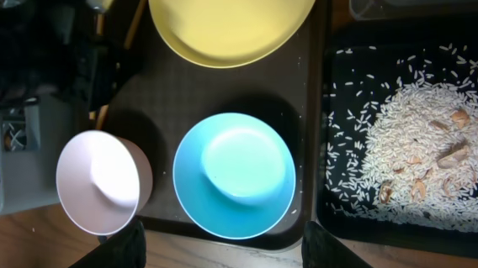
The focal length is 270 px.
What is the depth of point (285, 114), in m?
0.28
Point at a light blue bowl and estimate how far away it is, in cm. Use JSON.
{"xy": [233, 167], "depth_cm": 29.9}
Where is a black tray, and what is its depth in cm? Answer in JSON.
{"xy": [178, 91], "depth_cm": 32.1}
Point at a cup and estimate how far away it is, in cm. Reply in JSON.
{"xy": [103, 170], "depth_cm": 35.8}
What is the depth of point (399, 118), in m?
0.25
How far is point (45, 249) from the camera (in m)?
0.41
